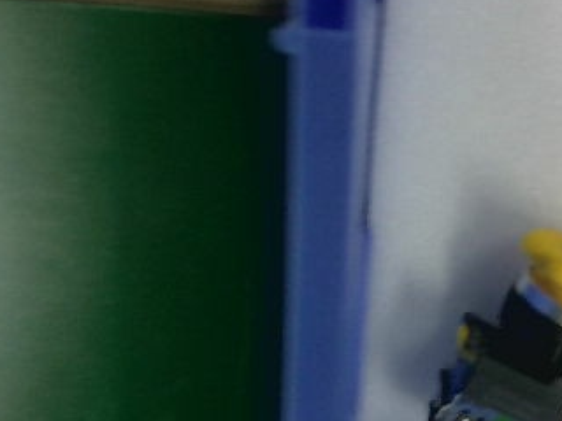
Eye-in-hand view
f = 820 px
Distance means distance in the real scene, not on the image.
- pixel <541, 235> → pixel <78, 128> length: 5.7 inches
- pixel <541, 235> distance to camera: 10.1 inches
- Distance (pixel <220, 358>, pixel <341, 278>): 3.7 inches
- pixel <220, 358> depth estimate: 9.4 inches
- range to pixel <410, 234>: 10.4 inches
